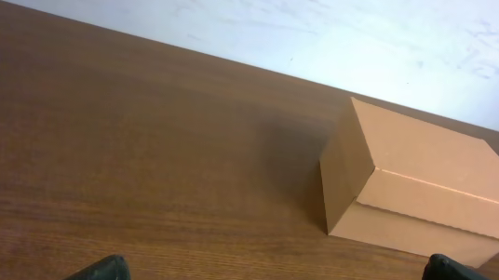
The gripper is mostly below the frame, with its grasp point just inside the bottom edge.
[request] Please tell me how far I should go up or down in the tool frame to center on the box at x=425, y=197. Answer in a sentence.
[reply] You'd move 3.2 in down.
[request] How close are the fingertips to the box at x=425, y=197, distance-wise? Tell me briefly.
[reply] Something like 9.2 in.
